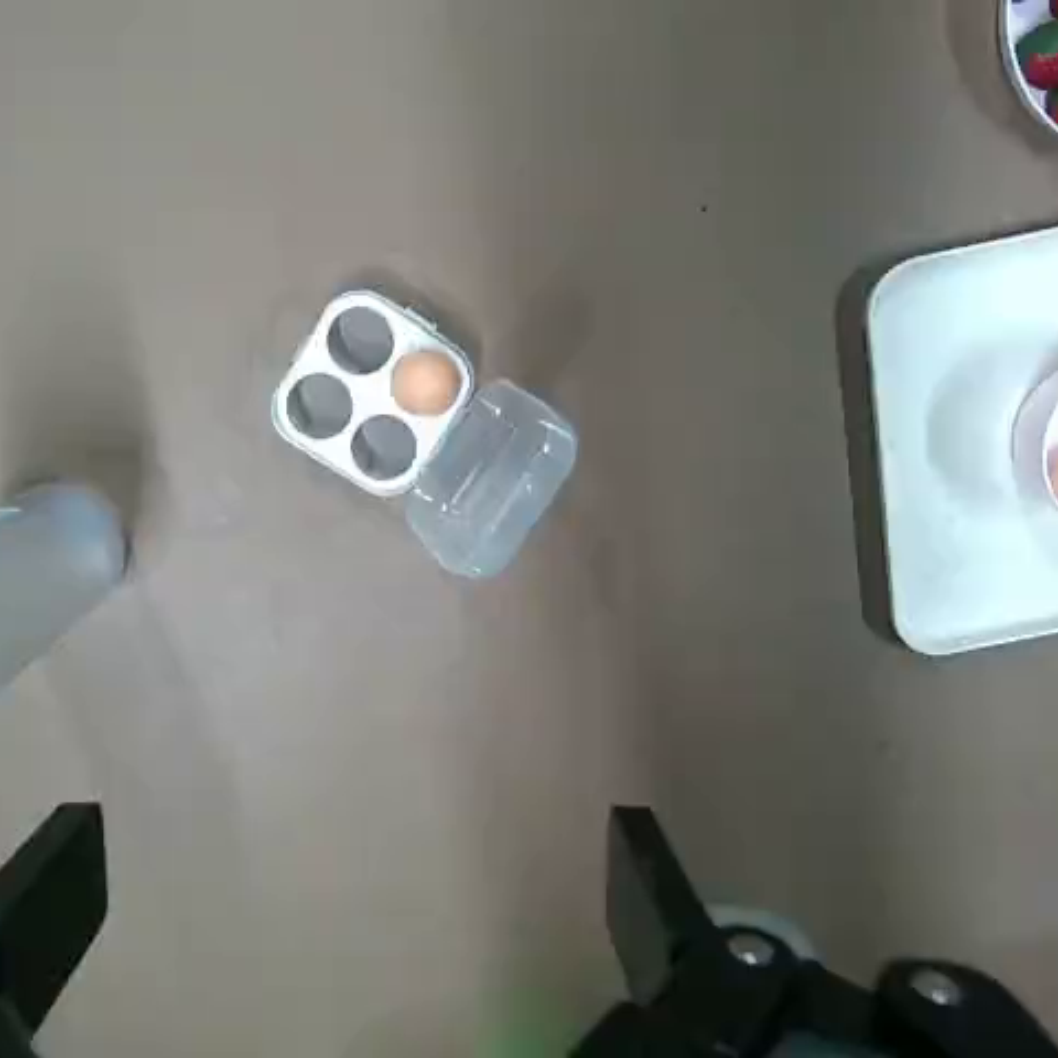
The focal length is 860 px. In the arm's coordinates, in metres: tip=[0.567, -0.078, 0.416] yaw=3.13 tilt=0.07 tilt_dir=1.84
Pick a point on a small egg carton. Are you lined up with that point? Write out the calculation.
Small egg carton: pixel (373, 395)
Going straight down, the gripper lands at: (392, 493)
Offset right in the picture ≈ -0.010 m
Offset up in the picture ≈ 0.066 m
Picture right, in the arm's axes = (cos(yaw), sin(yaw)) = (cos(3.13), sin(3.13)) = (-1.000, 0.012)
Picture up, in the arm's axes = (-sin(yaw), cos(yaw)) = (-0.012, -1.000)
Move = offset right × picture right + offset up × picture up = -0.010 × (-1.000, 0.012) + 0.066 × (-0.012, -1.000) = (0.009, -0.066) m
Goal = tip + move = (0.567, -0.078) + (0.009, -0.066) = (0.576, -0.144) m
Length of the move = √(0.009² + (-0.066)²) = 0.067 m
Lined up (within 0.02 m)? 0.067 ≥ 0.02, so no
